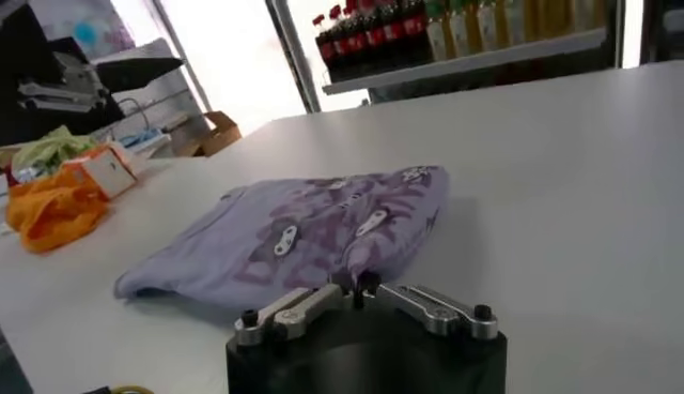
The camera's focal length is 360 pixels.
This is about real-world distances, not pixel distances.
1. What's the distance between the point at [469, 21] and the point at [356, 48]?
385 millimetres.
2. What's the distance from my viewpoint to the point at [607, 175]?
276 millimetres.
3. Please tell me the depth of the point at [662, 224] as seen from the camera.
219 millimetres.
4. Which one is closer to the lens, the point at [61, 360] or the point at [469, 21], in this image?
The point at [61, 360].
